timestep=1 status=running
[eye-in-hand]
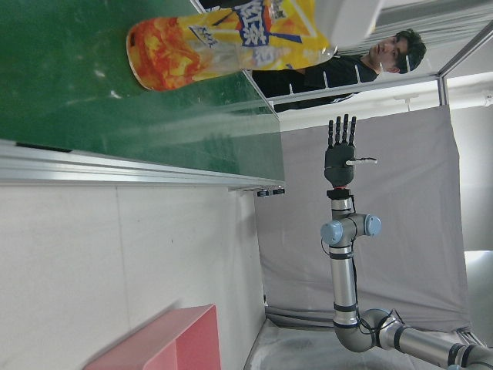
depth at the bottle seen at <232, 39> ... 305 mm.
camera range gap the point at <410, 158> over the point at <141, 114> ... 1281 mm.
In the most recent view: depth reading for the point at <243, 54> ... 310 mm.
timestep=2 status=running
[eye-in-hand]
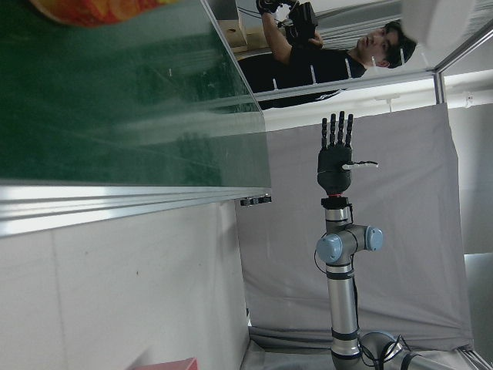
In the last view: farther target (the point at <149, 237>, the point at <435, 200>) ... The point at <435, 200>.
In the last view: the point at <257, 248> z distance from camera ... 1613 mm.
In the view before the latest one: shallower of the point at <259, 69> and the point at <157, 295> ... The point at <259, 69>.
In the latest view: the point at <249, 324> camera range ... 1632 mm.
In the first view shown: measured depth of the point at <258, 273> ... 1747 mm.
